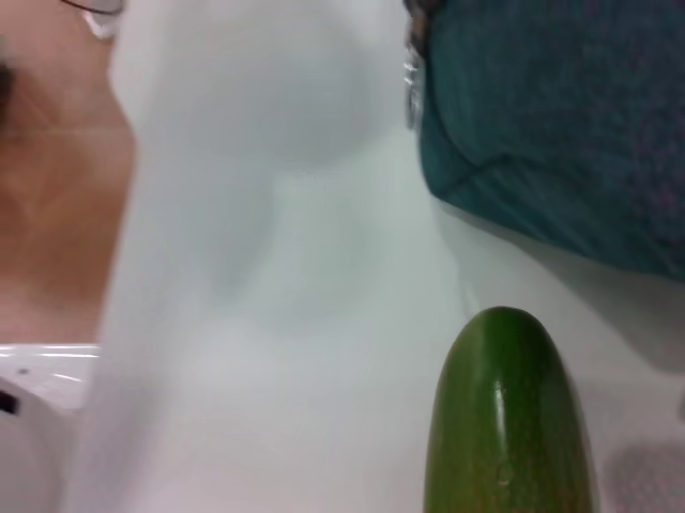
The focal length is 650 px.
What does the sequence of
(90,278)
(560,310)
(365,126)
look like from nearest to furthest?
1. (560,310)
2. (365,126)
3. (90,278)

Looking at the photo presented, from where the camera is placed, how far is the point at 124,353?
0.851ft

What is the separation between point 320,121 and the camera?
0.968 ft

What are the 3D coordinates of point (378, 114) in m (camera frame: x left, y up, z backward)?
(-0.013, 0.065, -0.292)

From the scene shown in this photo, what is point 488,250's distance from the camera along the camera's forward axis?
0.257 metres

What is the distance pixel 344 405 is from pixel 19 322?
4.248ft

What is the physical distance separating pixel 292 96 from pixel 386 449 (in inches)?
6.52

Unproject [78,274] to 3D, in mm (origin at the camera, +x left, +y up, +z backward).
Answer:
(561, -31, -1352)

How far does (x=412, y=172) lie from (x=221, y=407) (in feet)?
0.407

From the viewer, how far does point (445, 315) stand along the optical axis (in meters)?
0.248

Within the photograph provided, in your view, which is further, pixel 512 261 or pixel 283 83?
pixel 283 83

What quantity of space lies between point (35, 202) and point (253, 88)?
4.322ft

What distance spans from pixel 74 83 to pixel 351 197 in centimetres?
148.2

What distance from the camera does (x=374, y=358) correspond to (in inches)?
9.66

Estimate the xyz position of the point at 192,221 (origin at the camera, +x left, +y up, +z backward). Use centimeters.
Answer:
(6.8, 1.6, -28.1)

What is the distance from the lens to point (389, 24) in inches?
12.34

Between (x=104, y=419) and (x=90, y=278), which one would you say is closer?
(x=104, y=419)

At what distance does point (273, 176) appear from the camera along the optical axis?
11.25 inches

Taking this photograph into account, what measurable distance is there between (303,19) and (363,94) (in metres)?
0.057

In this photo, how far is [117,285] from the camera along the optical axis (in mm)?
275

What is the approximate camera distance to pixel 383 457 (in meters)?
0.230

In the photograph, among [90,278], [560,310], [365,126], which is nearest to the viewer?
[560,310]
